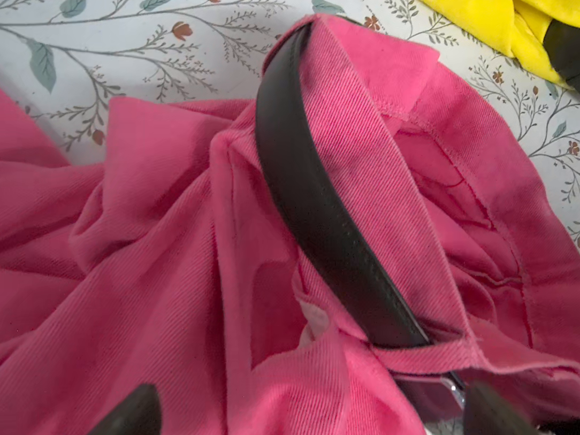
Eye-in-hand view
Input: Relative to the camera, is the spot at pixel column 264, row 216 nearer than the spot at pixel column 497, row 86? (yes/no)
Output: yes
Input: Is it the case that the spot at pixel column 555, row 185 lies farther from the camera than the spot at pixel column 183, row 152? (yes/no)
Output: yes
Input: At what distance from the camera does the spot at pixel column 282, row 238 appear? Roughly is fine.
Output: The spot at pixel column 282, row 238 sits about 18 centimeters away.
